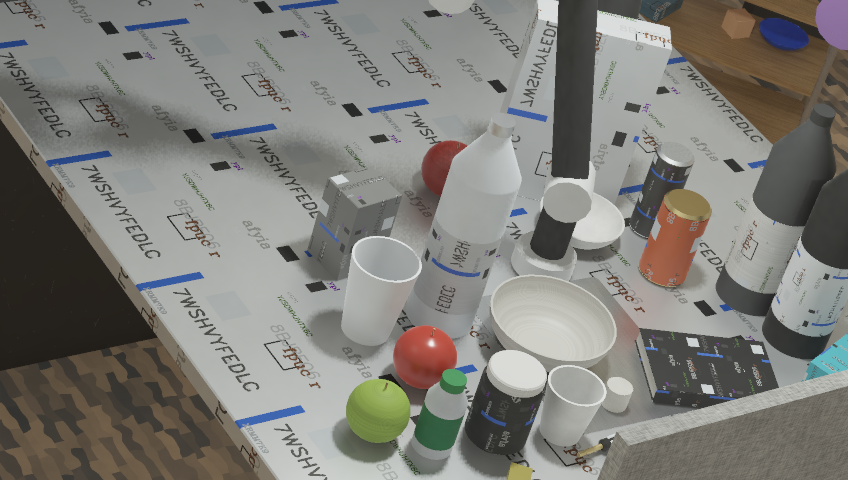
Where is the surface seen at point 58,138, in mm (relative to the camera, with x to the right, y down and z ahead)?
(-477, -133, 3293)

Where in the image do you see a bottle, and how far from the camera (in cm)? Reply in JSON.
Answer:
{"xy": [778, 214], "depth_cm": 327.1}

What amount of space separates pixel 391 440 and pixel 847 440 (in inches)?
24.72

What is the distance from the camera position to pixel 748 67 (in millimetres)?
4975

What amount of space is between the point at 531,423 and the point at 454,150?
0.504m

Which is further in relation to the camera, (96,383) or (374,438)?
(96,383)

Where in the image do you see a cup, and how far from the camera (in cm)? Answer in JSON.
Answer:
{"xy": [570, 404], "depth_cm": 300.7}

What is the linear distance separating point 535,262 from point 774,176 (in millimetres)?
328

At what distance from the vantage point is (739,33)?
16.551 feet

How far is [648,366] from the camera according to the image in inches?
126.18

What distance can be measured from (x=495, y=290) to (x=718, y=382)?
30.7 centimetres

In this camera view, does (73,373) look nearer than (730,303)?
No

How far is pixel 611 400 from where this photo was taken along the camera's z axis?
3.127 meters

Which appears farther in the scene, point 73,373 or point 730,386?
point 73,373

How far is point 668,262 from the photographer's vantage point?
10.963 ft

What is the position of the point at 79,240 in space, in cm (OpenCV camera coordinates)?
(-53.3, 0.1, 390.0)

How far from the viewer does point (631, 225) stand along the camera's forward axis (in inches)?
135.88

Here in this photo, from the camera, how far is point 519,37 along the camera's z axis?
12.383ft

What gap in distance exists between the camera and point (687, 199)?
332.6 cm
